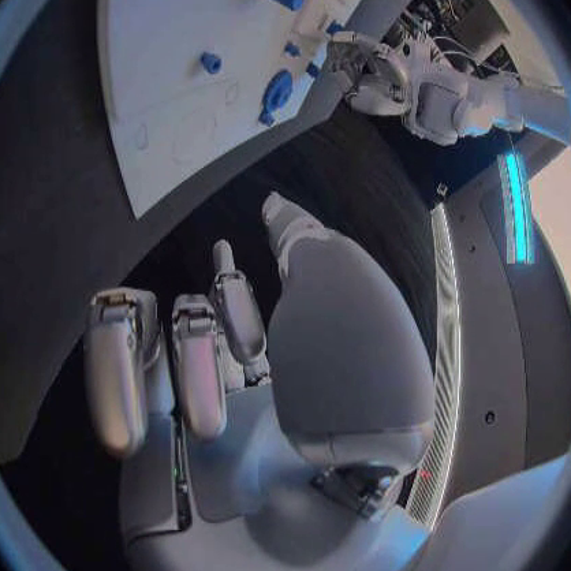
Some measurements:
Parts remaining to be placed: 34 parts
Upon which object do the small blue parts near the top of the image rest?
The small blue parts rest on the white panel.

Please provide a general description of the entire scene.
The photograph is a wide-angle view from a robot's wrist, with large grey mechanical fingers filling the foreground. A white panel bearing several blue parts lies at the top, and a second robotic hand is visible at the upper right. A glowing cyan strip and a dark curved surface appear along the right side.

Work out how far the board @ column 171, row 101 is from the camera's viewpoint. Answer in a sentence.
The board @ column 171, row 101 sits about 0.109 meters away.

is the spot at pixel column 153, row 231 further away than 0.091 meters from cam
yes

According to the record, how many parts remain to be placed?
34 parts

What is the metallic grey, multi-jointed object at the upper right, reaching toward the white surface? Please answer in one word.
Hand

